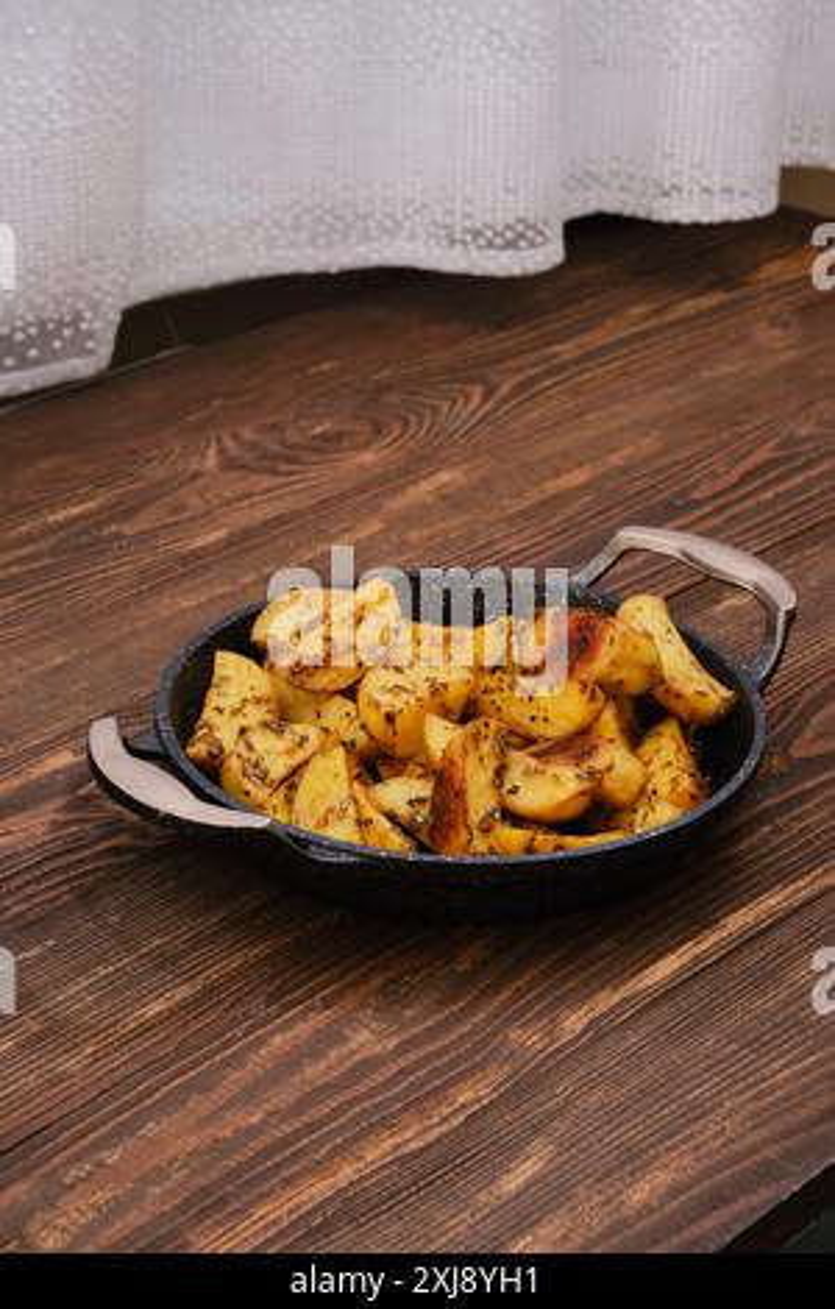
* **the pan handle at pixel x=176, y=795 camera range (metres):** 1.35
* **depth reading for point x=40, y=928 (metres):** 1.39
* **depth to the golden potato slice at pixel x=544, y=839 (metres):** 1.34
